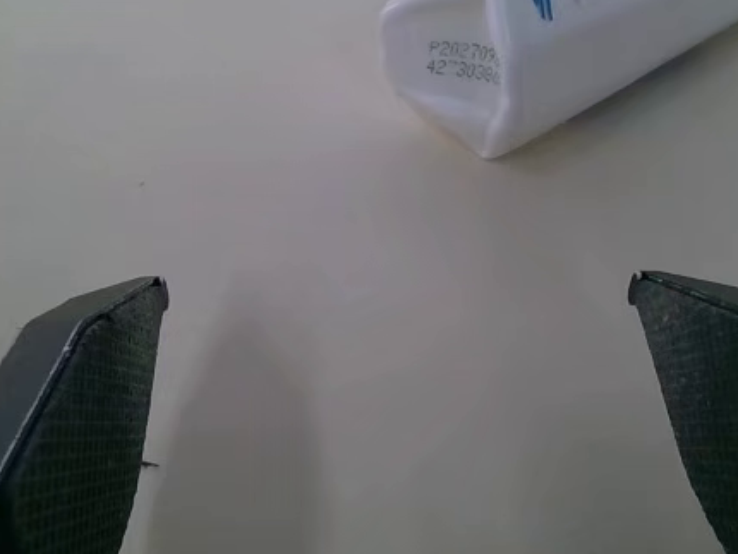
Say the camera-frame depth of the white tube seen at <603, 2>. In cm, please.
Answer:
13.9 cm
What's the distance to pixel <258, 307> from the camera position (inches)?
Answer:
4.8 in
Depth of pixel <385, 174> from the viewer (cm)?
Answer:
14.8 cm
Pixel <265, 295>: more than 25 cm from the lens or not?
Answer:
no
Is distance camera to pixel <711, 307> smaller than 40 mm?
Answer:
no
